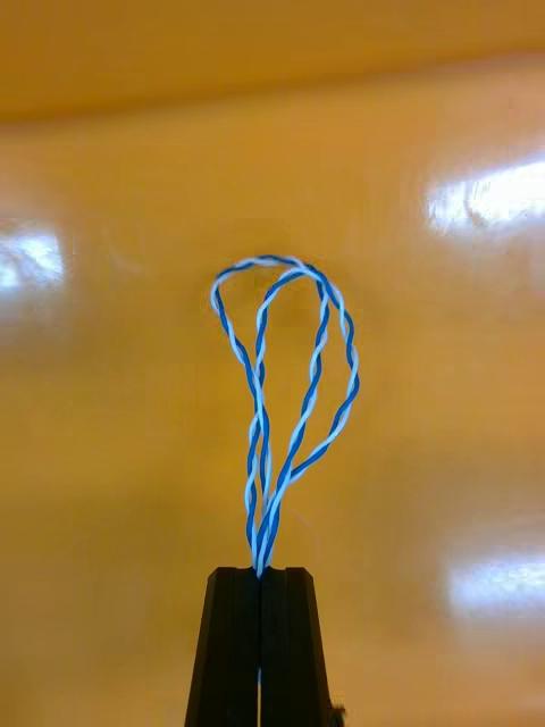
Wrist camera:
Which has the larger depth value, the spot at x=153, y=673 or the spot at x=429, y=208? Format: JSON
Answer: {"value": "spot at x=153, y=673"}
